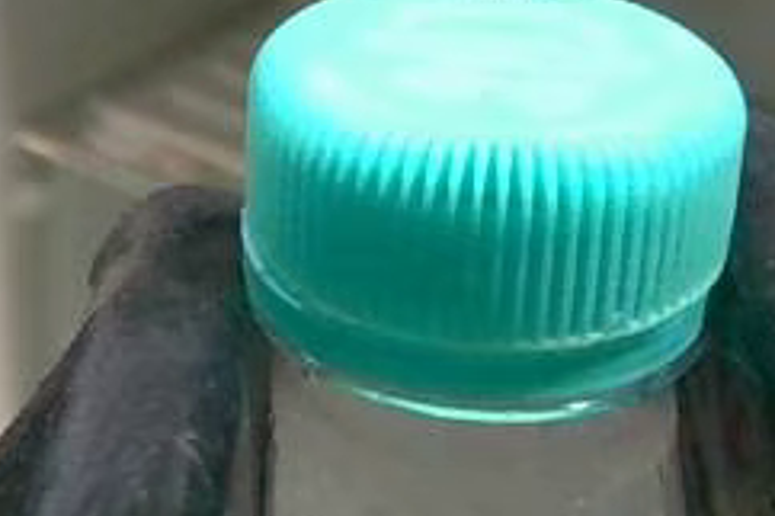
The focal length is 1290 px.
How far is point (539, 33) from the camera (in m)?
0.079
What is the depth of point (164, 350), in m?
0.066
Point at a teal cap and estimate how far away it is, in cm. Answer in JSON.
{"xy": [491, 184], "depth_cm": 6.4}
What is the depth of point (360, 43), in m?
0.076
